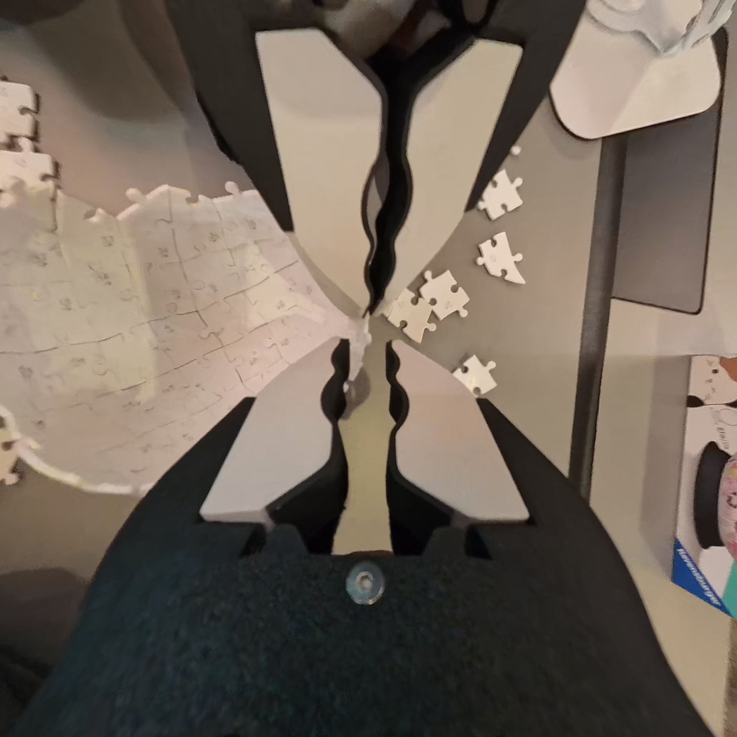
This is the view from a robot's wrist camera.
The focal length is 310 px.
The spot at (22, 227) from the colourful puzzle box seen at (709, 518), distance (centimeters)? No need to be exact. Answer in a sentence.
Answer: Measured point to point, the spot at (22, 227) and the colourful puzzle box seen at (709, 518) are 43 centimetres apart.
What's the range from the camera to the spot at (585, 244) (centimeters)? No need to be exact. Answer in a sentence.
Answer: The camera is separated from the spot at (585, 244) by 24 centimetres.
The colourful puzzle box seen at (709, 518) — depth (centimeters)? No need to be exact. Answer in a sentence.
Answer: The colourful puzzle box seen at (709, 518) has a depth from the camera of 24 centimetres.
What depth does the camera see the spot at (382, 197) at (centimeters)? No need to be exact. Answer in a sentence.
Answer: Along the camera's viewing axis, the spot at (382, 197) is 14 centimetres out.
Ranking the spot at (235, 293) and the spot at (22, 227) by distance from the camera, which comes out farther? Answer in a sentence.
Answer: Of the spot at (235, 293) and the spot at (22, 227), the one sitting further away is the spot at (235, 293).
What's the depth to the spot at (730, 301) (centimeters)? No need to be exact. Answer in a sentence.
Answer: The spot at (730, 301) is at a depth of 27 centimetres.
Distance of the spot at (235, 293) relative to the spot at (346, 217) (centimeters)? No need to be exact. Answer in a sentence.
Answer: The vector from the spot at (346, 217) to the spot at (235, 293) has a length of 11 centimetres.
